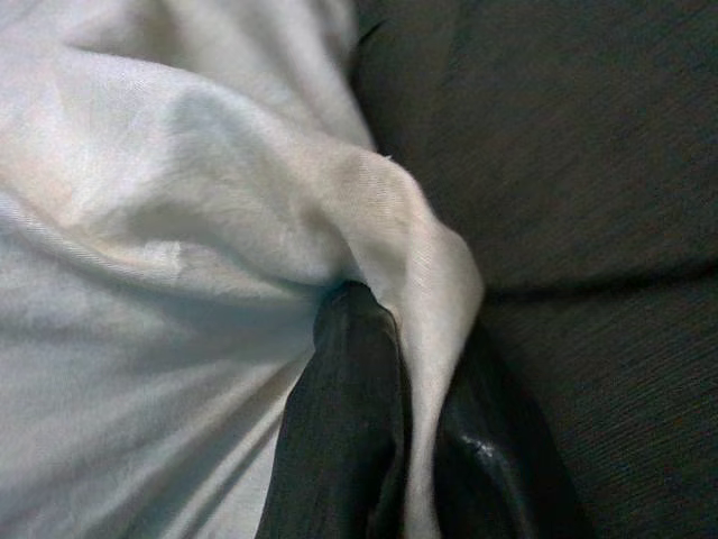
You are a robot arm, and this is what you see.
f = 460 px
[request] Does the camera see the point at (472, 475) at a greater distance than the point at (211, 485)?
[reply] Nope
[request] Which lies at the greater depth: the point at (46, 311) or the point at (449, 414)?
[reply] The point at (46, 311)
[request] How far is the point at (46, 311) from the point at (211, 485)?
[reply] 2 inches
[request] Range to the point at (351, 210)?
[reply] 3 inches
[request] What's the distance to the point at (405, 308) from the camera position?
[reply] 3 inches
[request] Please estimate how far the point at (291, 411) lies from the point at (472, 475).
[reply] 1 inch
